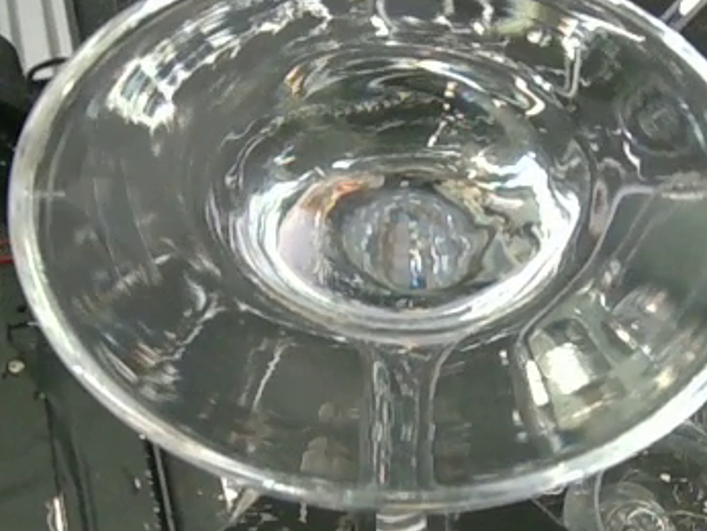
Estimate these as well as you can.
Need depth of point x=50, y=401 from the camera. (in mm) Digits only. 548
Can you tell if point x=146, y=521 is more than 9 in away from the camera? Yes.
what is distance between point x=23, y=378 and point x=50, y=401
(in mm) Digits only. 26
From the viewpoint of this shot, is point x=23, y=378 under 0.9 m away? Yes.
